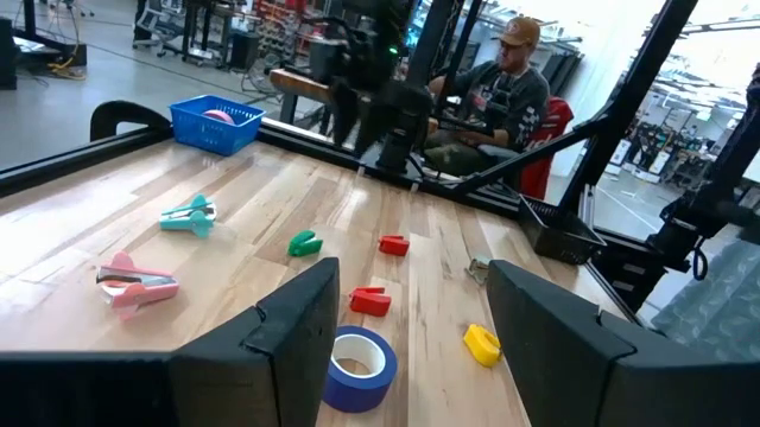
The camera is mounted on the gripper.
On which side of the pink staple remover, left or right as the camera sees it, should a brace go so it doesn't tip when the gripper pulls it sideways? right
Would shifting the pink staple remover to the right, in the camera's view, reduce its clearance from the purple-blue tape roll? yes
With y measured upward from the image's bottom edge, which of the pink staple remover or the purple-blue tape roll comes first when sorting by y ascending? the purple-blue tape roll
